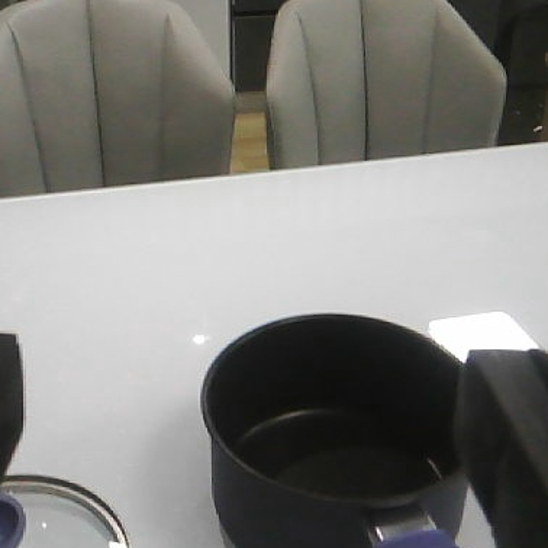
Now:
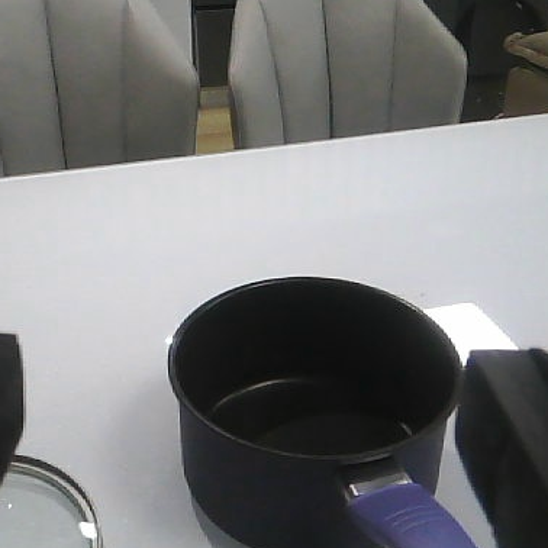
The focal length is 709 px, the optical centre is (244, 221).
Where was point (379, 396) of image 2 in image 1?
[406, 431]
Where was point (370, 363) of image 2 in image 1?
[398, 398]
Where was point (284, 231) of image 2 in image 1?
[317, 255]
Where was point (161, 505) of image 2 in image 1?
[190, 531]
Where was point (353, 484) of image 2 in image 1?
[378, 528]
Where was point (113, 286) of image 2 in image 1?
[148, 307]
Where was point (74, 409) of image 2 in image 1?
[109, 431]
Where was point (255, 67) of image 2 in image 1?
[292, 83]
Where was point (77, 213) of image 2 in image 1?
[115, 231]
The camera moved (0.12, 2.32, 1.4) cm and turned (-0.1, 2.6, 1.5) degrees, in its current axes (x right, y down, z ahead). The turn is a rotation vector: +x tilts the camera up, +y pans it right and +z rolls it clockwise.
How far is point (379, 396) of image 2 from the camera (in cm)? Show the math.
Match in image 1: (406, 431)
Lens distortion: small
Corrected for the turn = (406, 431) rotated by (0.1, -2.6, -1.5) degrees = (378, 424)
Parallax in y = 424 - 396 = 28 px
Pixels from centre = 424 - 221 = 203 px
Depth = (focal length * move down - pixels from centre * move ahead) / parallax = (709 * 2.32 - 203 * 1.4) / 28 = (1644.88 - 284.2) / 28 = 1360.68 / 28 = 48.6 cm
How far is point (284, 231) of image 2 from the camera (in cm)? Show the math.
Match in image 1: (317, 255)
Lens distortion: small
Corrected for the turn = (317, 255) rotated by (0.1, -2.6, -1.5) degrees = (285, 252)
Parallax in y = 252 - 231 = 21 px
Pixels from centre = 252 - 221 = 31 px
Depth = (focal length * move down - pixels from centre * move ahead) / parallax = (709 * 2.32 - 31 * 1.4) / 21 = (1644.88 - 43.4) / 21 = 1601.48 / 21 = 76.3 cm
